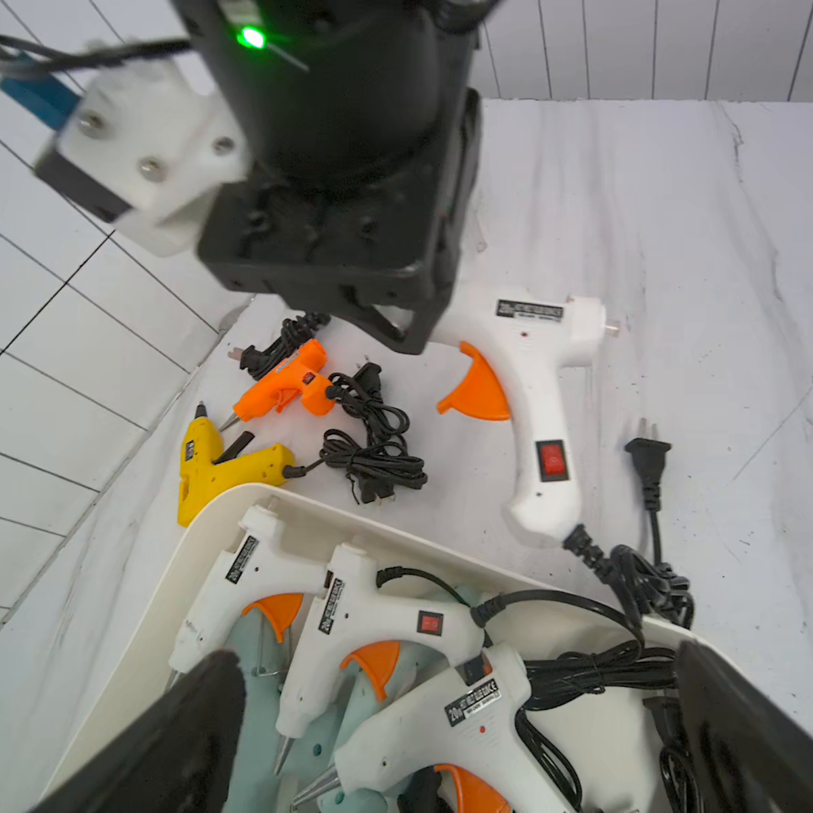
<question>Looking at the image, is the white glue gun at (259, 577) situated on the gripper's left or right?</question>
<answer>Left.</answer>
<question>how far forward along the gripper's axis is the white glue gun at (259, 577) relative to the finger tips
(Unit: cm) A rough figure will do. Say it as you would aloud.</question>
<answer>Fifteen centimetres.</answer>
